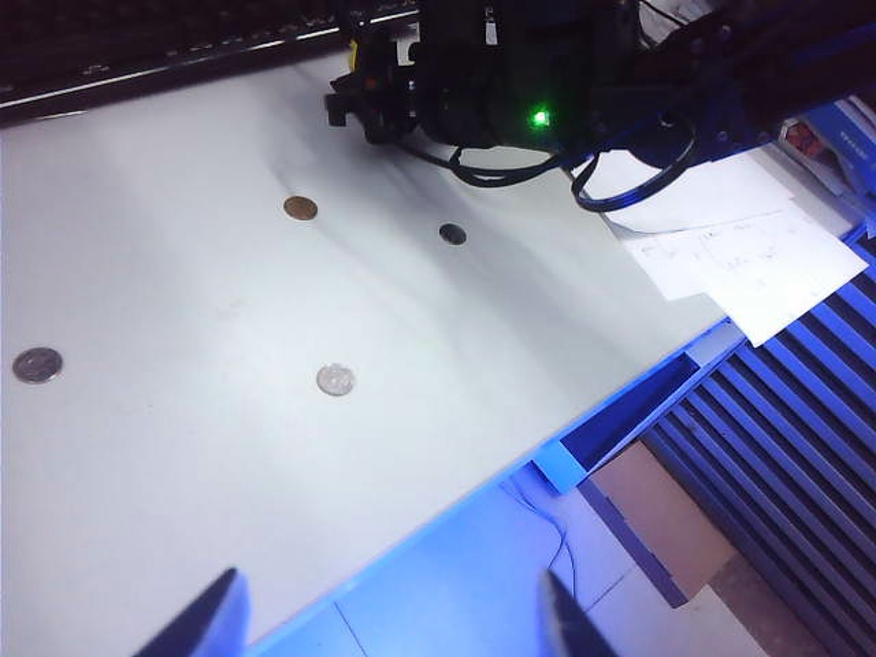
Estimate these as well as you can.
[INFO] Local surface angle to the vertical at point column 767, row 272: 89 deg
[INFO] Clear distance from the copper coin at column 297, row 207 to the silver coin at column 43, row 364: 15.1 cm
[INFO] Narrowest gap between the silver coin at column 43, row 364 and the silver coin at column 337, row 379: 11.2 cm
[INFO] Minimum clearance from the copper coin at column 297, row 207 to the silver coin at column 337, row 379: 10.9 cm
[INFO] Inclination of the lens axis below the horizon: 48 deg
